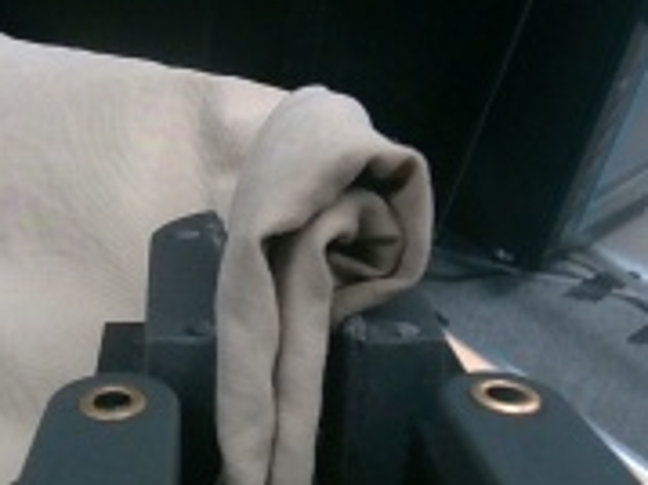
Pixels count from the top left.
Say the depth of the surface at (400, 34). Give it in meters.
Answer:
1.272
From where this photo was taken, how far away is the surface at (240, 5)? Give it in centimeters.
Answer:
118.9
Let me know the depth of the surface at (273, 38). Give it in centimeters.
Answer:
127.4
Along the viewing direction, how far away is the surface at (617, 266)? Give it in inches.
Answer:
67.3
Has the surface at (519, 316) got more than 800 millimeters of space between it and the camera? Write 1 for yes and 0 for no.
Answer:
1
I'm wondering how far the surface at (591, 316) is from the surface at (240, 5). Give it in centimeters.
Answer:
87.6
